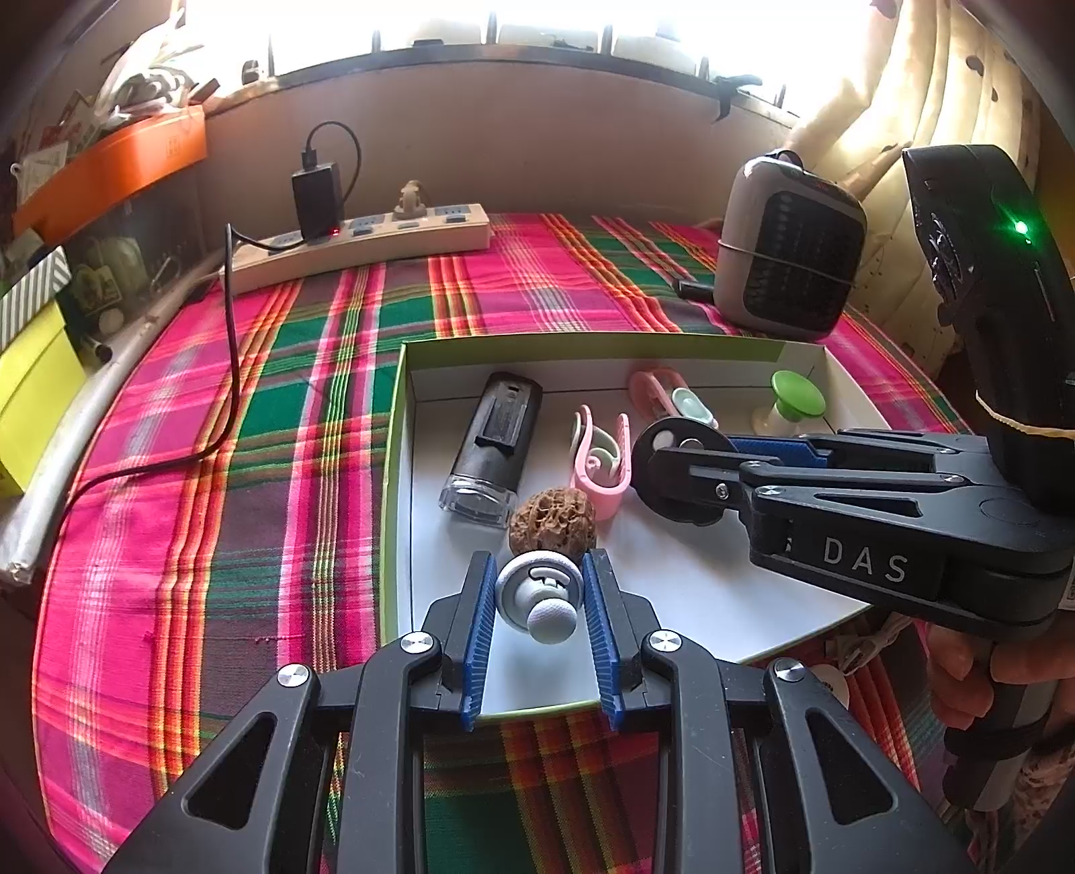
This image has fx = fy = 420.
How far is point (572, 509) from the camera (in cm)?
12.8
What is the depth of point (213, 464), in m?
0.159
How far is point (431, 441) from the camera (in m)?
0.176
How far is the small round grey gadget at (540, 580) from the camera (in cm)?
11.6
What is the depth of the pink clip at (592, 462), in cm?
16.4
